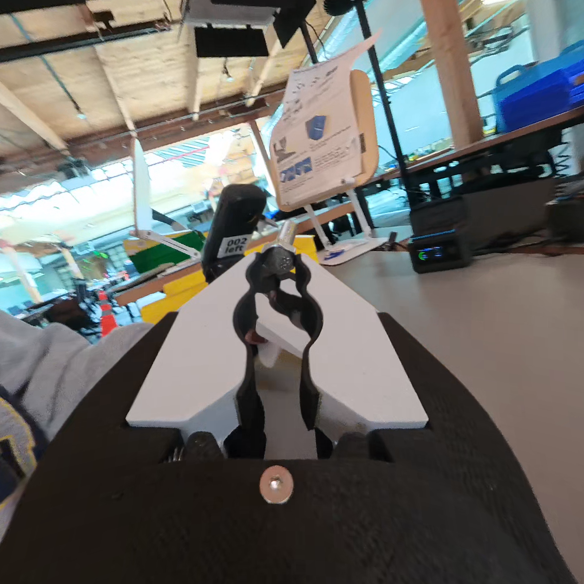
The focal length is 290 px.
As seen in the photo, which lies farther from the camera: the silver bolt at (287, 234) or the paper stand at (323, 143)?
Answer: The paper stand is the more distant one.
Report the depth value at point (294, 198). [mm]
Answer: 767 millimeters from the camera.
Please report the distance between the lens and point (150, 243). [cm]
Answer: About 112.1 centimeters from the camera.
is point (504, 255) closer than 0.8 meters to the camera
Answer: yes
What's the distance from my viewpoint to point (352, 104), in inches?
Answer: Roughly 23.9 inches from the viewpoint.
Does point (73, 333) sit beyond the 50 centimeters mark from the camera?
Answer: no
